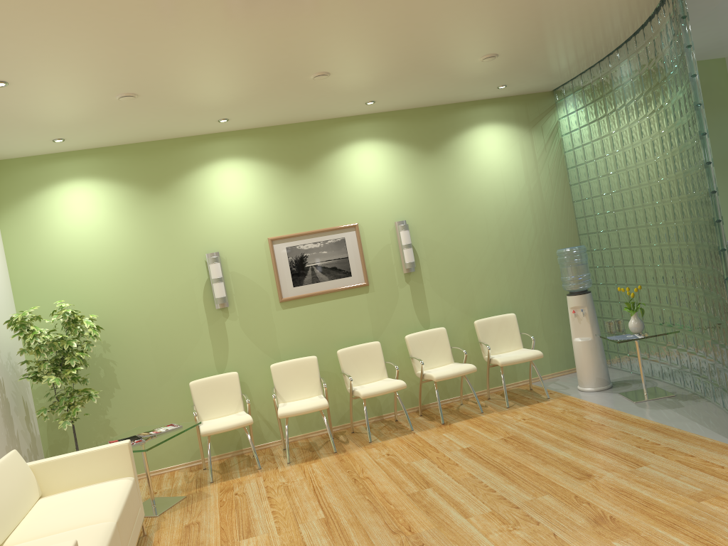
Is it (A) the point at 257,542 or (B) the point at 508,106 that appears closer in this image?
(A) the point at 257,542

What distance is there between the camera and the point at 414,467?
17.2ft

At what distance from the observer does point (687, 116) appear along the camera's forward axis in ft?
15.7

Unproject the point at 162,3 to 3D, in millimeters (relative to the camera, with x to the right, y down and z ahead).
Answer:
(-1105, -1476, 3457)

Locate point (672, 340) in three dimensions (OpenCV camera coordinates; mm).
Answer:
(2980, 650, 6096)

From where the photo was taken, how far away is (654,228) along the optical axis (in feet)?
19.8

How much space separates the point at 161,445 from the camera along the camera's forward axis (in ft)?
21.0

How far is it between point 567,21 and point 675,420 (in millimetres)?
3371

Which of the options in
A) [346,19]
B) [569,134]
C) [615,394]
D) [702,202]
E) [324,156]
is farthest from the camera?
[569,134]

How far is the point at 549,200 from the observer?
7484mm

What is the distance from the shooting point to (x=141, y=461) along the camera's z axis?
6352 millimetres

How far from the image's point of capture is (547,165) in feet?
24.6

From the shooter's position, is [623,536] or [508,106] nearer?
[623,536]

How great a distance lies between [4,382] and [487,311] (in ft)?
16.1

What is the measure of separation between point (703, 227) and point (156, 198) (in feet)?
16.5

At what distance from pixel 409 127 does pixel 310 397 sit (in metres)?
3.17

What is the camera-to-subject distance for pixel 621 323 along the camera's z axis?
243 inches

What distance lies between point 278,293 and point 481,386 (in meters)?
2.56

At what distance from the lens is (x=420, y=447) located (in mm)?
5731

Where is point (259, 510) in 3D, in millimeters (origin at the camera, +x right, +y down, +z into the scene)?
(-811, 1845, 4907)

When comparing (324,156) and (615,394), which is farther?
(324,156)

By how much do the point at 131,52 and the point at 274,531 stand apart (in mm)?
3377

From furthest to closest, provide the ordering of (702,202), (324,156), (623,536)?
(324,156), (702,202), (623,536)
